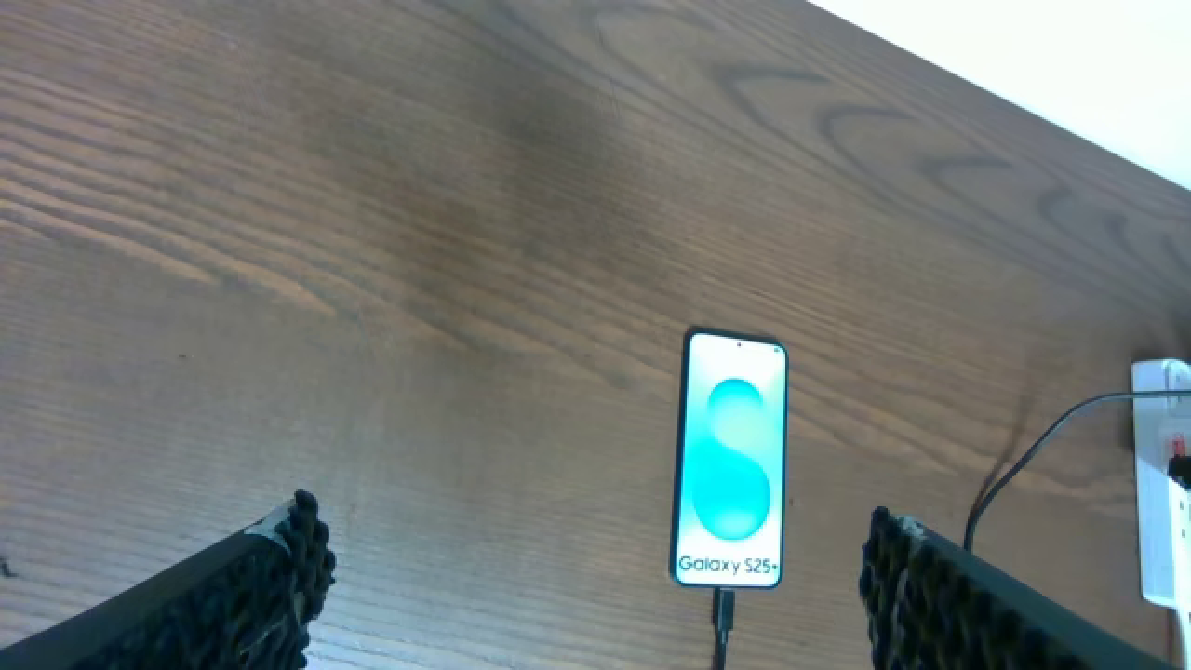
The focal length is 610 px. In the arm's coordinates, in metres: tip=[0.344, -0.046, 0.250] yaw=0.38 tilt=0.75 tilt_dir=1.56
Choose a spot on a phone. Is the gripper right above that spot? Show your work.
Phone: pixel (730, 471)
Going straight down, the gripper lands at: (438, 495)
Gap right in the picture ≈ 0.178 m
Gap up in the picture ≈ 0.014 m
Picture right, in the arm's axes = (cos(yaw), sin(yaw)) = (cos(0.38), sin(0.38)) = (0.929, 0.371)
Picture up, in the arm's axes = (-sin(yaw), cos(yaw)) = (-0.371, 0.929)
Move = gap right × picture right + gap up × picture up = 0.178 × (0.929, 0.371) + 0.014 × (-0.371, 0.929) = (0.160, 0.079) m
Goal = tip + move = (0.344, -0.046) + (0.160, 0.079) = (0.504, 0.033) m
Length of the move = √(0.160² + 0.079²) = 0.178 m
Lined up (within 0.02 m)? 0.178 ≥ 0.02, so no
